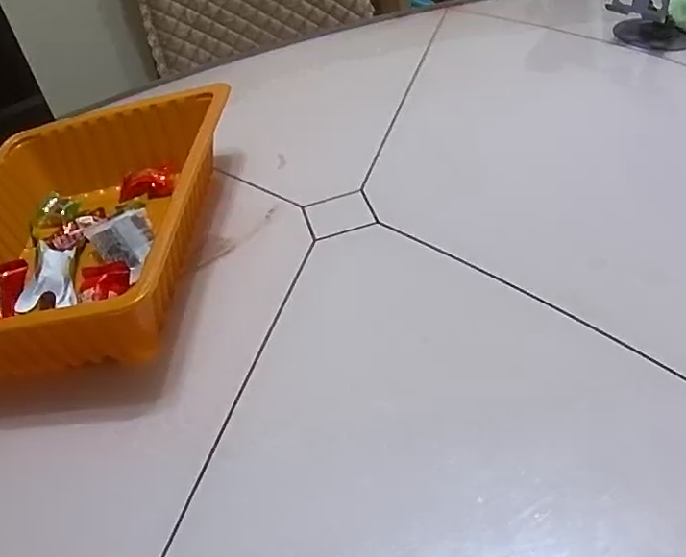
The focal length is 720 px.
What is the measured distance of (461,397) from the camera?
36.5cm

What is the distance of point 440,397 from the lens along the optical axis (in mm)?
368

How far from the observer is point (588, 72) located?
62.2cm

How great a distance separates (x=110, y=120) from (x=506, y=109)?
0.332 meters

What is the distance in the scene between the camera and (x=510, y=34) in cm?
71.4

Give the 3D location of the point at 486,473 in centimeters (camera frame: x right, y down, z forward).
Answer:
(6.9, 9.1, 32.7)

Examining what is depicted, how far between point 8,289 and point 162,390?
164 millimetres

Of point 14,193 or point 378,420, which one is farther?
point 14,193

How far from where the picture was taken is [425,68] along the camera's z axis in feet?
2.219

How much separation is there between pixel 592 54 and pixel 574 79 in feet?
0.210

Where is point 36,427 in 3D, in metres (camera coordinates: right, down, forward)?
(-0.190, 0.088, 0.409)

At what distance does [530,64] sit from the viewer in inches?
25.55

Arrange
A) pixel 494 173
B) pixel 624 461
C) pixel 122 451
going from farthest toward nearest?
pixel 494 173 > pixel 122 451 > pixel 624 461

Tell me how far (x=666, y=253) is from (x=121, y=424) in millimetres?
349

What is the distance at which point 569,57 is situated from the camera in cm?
65.2

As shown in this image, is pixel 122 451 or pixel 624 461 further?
pixel 122 451

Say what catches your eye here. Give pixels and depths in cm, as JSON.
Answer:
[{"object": "orange ribbed tray", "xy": [12, 347], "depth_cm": 41.2}]

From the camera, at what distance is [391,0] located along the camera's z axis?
1.248 meters
